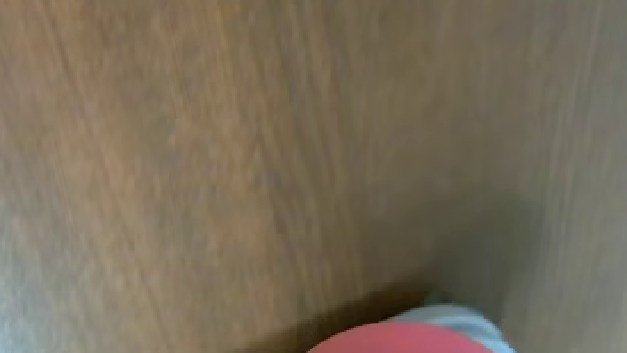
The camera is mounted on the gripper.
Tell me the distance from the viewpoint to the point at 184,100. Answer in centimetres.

Depth: 21.3cm.

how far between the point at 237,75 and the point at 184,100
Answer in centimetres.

2.2cm

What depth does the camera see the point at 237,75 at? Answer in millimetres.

Estimated at 220mm.

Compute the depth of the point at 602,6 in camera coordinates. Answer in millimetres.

Close to 308mm.

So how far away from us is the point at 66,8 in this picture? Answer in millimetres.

The camera is 181mm from the point at 66,8.

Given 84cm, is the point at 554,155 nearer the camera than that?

yes

